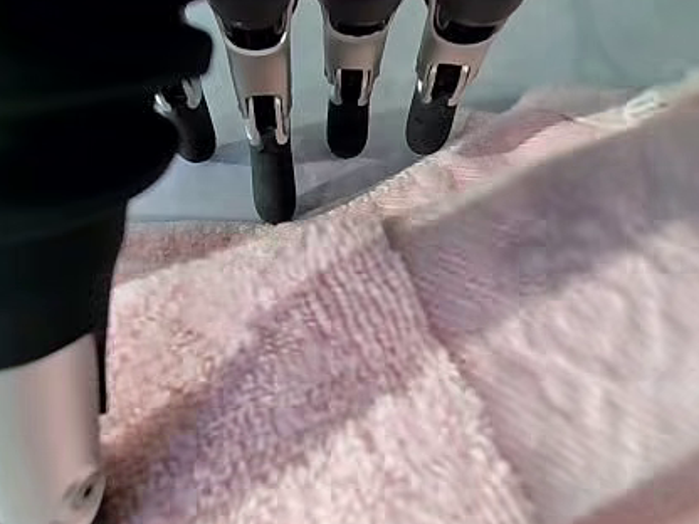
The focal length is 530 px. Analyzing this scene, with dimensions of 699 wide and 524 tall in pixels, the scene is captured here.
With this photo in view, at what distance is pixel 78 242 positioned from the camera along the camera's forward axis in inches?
2.39

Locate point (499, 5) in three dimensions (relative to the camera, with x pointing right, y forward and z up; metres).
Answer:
(0.030, 0.112, 0.052)

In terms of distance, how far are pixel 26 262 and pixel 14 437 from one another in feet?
0.111

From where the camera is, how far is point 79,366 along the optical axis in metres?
0.076

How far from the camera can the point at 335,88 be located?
15.0cm

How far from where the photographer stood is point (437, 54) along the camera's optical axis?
13.8 centimetres

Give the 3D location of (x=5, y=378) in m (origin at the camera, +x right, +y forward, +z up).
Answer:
(-0.046, 0.067, -0.016)

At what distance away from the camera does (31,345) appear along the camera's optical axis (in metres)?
0.065

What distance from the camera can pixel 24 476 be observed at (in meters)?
0.081

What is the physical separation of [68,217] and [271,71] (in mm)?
94

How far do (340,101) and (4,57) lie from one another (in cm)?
11.4

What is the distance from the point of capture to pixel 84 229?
6.0 cm

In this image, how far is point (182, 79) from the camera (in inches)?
2.55

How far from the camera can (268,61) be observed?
138mm

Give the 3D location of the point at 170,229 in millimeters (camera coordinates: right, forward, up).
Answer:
(-55, 159, 10)
